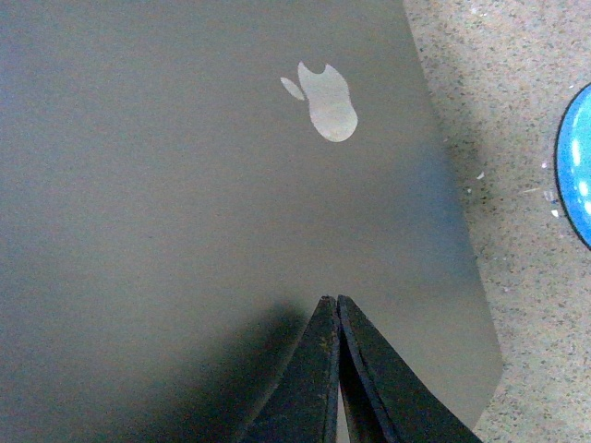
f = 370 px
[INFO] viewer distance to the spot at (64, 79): 7.2 cm.
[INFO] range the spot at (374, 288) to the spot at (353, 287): 1.4 cm.
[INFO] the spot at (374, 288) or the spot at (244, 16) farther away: The spot at (374, 288).
